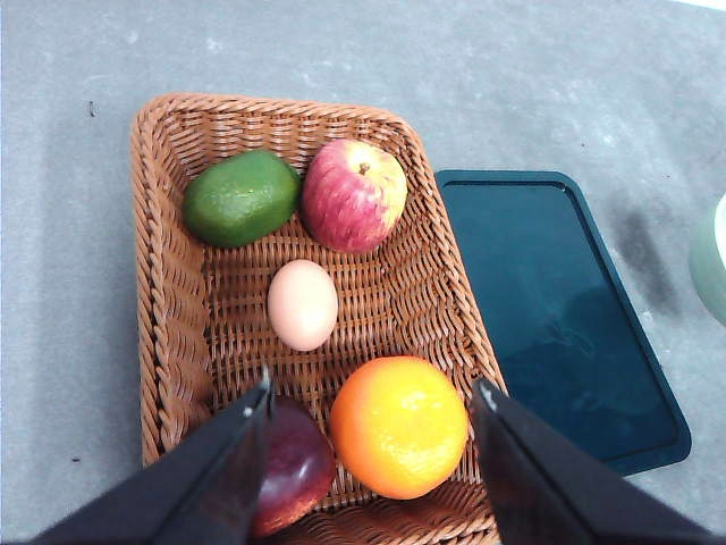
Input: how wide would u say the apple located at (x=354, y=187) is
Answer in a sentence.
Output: Edge to edge, the apple located at (x=354, y=187) spans 2.6 in.
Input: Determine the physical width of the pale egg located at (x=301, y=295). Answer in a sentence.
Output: The span of the pale egg located at (x=301, y=295) from edge to edge is 1.7 in.
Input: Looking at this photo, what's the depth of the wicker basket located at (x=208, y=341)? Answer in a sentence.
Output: From the lens, the wicker basket located at (x=208, y=341) is about 12.8 in away.
